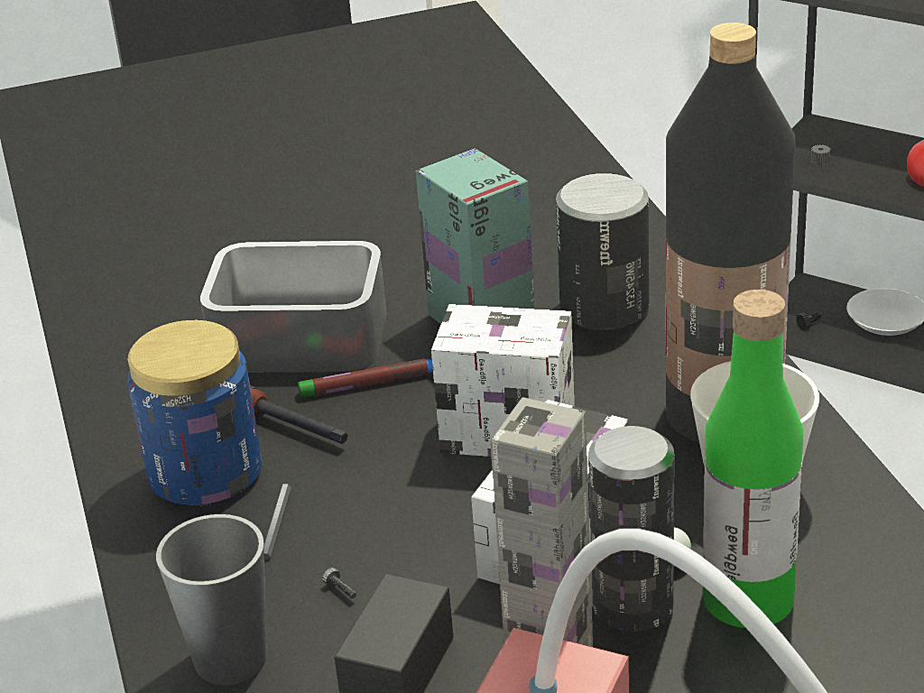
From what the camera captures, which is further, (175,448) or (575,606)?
(175,448)

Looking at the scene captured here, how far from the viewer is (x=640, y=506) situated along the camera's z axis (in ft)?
3.52

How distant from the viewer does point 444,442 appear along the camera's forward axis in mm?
1301

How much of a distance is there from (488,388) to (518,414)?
265mm

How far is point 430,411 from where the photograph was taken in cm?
135.3

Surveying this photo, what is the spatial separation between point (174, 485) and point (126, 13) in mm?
1719

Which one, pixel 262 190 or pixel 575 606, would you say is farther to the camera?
pixel 262 190

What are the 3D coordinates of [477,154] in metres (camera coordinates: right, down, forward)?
(0.013, -0.154, 1.406)

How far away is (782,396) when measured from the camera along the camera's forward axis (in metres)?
1.05

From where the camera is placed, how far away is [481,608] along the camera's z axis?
116.4 cm

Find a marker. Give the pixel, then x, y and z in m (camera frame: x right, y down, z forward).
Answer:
[364,377], at (-0.077, 0.025, 1.379)

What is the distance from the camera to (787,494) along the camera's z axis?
3.536 feet

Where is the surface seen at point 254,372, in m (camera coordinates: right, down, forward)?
(-0.168, 0.021, 1.413)

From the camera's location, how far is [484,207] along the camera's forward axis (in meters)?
1.35

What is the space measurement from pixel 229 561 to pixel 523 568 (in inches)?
8.35

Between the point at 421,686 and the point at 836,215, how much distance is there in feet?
7.71

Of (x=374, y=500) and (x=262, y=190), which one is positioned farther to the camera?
(x=262, y=190)

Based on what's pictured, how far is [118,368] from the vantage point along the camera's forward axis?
1431mm
